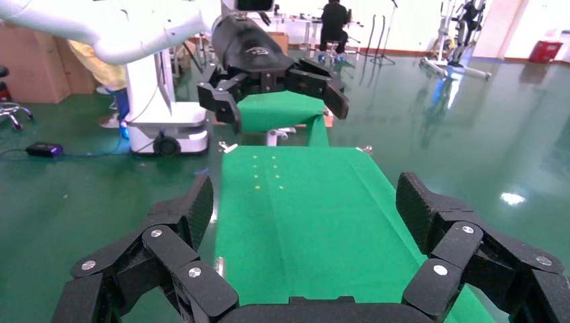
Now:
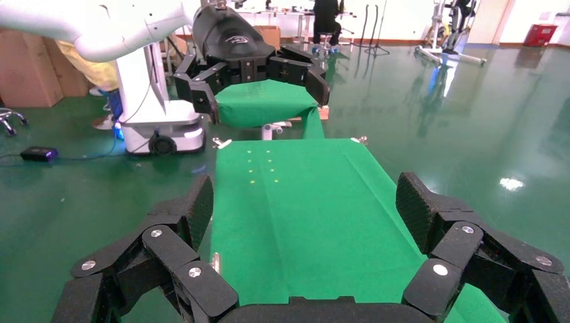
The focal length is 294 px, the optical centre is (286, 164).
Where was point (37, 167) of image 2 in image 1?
[41, 162]
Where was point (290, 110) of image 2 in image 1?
[296, 116]
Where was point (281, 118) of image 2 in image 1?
[287, 125]
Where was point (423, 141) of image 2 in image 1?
[426, 152]
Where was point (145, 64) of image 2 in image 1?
[154, 65]
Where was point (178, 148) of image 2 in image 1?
[182, 149]
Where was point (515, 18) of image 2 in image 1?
[520, 34]
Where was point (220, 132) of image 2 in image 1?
[225, 136]
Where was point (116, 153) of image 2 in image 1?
[121, 152]
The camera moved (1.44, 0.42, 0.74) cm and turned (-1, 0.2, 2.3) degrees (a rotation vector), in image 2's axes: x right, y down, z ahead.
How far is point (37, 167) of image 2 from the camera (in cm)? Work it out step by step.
Same point in image 1: (41, 162)
Lens distortion: small
Corrected for the turn = (41, 162) rotated by (1, -0.2, -2.3) degrees = (39, 167)
Shift in x = 39 - 37 = 2 px, too small to triangulate
Depth by eye ≈ 193.9 cm
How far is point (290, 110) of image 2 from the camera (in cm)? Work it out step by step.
Same point in image 1: (296, 116)
Lens distortion: small
Corrected for the turn = (296, 116) rotated by (1, -0.2, -2.3) degrees = (293, 110)
Shift in x = 293 - 290 = 3 px, too small to triangulate
Depth by eye ≈ 155.9 cm
